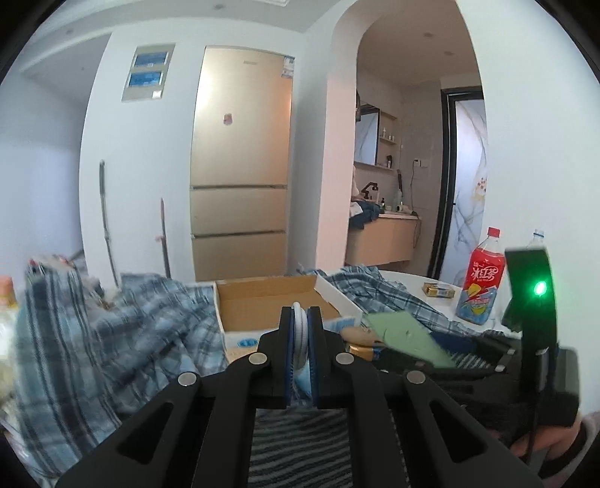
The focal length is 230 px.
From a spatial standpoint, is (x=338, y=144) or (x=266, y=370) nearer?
(x=266, y=370)

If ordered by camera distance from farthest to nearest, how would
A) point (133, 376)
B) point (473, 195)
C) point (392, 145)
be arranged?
point (392, 145) → point (473, 195) → point (133, 376)

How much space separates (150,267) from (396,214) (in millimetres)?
1986

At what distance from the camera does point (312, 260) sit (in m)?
1.583

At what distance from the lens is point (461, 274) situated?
1.743m

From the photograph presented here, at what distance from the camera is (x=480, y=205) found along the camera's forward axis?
1512 mm

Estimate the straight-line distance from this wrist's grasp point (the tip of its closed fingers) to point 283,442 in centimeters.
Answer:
14.0

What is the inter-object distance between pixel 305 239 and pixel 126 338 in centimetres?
144.4

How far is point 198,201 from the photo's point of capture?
1055 millimetres

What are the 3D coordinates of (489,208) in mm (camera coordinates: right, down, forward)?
(580, -138, 518)

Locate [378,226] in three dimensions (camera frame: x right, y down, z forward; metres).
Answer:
(0.594, -0.203, 1.676)

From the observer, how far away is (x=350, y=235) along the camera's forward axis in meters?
1.694

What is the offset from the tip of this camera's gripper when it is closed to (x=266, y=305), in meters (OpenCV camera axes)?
(-0.070, 0.073, 0.338)

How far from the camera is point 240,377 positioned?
6.3 cm

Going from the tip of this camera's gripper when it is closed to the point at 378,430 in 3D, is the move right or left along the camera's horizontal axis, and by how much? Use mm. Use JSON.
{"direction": "right", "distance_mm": 19}

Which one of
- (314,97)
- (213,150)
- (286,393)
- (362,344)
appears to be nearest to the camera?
(286,393)

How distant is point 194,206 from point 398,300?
100.7cm

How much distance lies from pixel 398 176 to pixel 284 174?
1.561m

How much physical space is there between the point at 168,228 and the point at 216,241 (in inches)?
23.71

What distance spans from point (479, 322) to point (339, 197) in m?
1.228

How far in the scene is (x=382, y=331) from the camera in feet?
0.663

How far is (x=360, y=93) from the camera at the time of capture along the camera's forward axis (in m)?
1.773

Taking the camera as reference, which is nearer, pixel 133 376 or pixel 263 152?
pixel 133 376

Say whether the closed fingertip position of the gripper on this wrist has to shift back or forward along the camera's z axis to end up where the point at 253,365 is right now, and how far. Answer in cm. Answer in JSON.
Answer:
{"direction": "back", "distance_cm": 6.2}

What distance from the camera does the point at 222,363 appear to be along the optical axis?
29.1cm

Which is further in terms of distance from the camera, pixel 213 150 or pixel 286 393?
pixel 213 150

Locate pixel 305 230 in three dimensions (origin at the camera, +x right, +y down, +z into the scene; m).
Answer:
(0.036, -0.164, 1.648)
